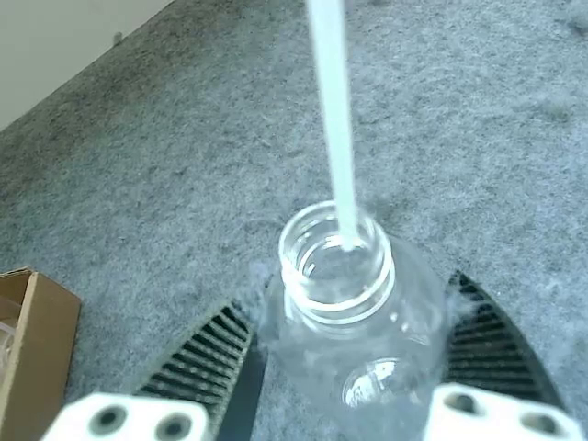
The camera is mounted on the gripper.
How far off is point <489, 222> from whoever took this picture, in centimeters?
23.2 centimeters

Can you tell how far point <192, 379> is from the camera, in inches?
3.6 inches

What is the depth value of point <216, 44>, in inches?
15.4 inches

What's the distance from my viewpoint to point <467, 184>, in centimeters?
24.8 centimeters

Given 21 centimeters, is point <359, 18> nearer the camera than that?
Nope

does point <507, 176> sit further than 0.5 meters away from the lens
Nope

